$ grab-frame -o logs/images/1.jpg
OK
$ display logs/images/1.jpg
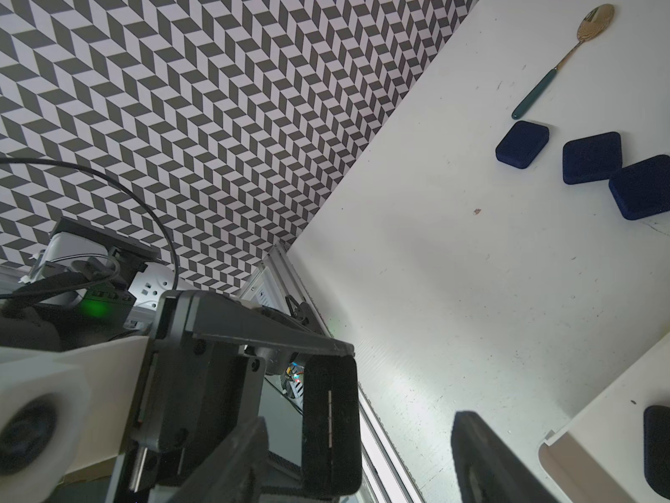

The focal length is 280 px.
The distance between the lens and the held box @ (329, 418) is 14 cm.
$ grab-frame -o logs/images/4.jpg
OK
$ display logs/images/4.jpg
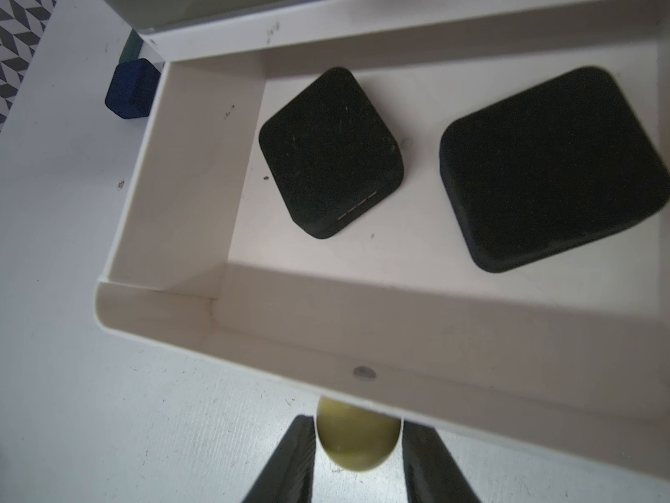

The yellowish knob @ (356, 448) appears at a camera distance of 8 cm.
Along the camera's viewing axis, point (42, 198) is 37 cm out.
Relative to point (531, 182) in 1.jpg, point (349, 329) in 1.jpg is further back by 10 cm.
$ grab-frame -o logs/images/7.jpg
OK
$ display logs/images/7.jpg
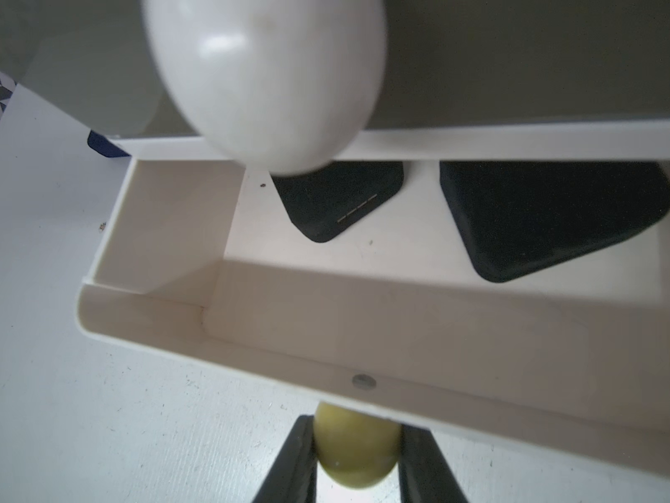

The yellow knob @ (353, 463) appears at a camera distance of 8 cm.
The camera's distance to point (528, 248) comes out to 12 cm.
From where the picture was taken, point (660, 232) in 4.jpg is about 10 cm away.
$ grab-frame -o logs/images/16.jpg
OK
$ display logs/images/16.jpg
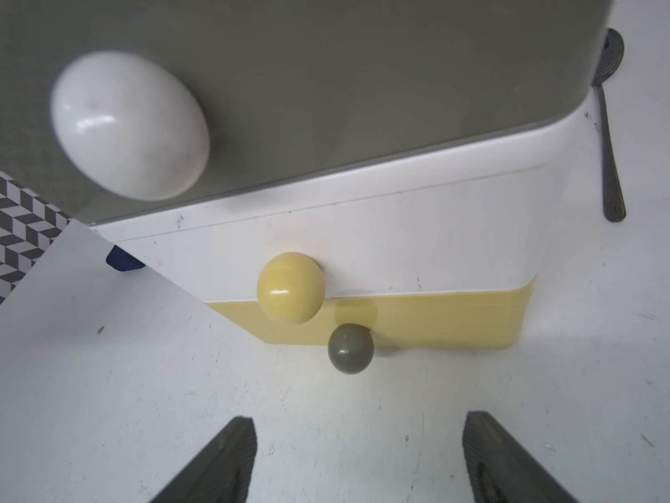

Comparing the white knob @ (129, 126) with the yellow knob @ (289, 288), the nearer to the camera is the white knob.
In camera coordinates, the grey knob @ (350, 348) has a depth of 16 cm.
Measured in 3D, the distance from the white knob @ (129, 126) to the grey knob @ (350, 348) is 14 cm.
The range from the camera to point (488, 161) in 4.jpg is 11 cm.
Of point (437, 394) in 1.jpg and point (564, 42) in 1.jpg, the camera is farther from point (564, 42) in 1.jpg.
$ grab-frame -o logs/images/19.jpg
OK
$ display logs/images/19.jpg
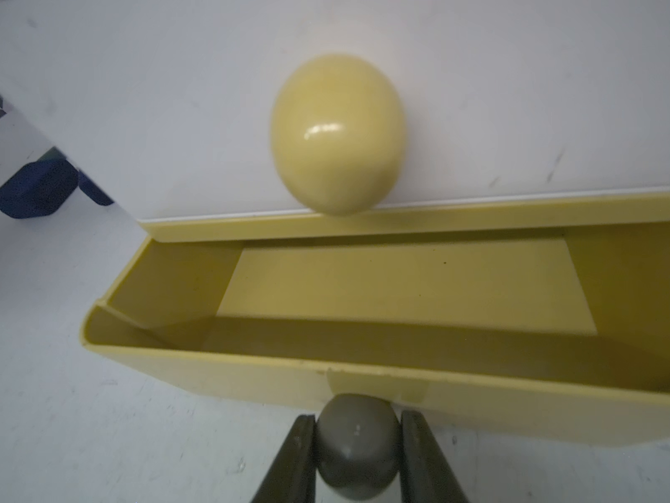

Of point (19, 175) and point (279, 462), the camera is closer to point (279, 462).
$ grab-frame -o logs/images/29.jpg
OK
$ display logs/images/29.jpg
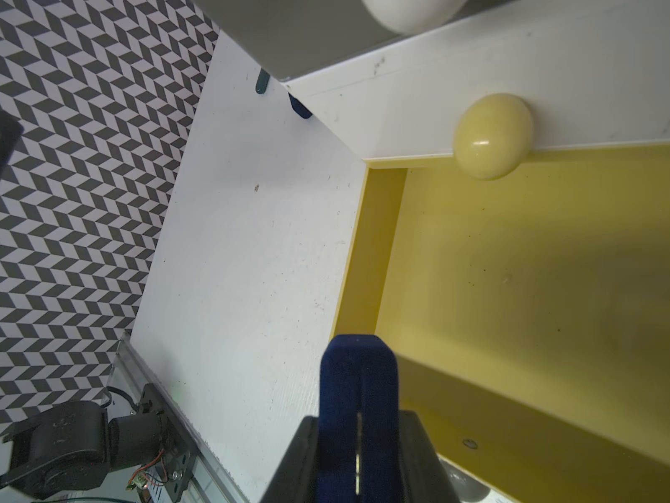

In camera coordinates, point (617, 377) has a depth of 14 cm.
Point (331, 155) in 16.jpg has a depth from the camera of 8 cm.
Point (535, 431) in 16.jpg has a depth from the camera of 14 cm.
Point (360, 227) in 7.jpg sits 16 cm from the camera.
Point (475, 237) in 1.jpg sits 42 cm from the camera.
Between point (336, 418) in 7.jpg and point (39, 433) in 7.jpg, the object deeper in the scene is point (39, 433) in 7.jpg.
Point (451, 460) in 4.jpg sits 7 cm from the camera.
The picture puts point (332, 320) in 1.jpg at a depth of 53 cm.
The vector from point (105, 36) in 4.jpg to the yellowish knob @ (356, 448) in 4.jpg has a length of 59 cm.
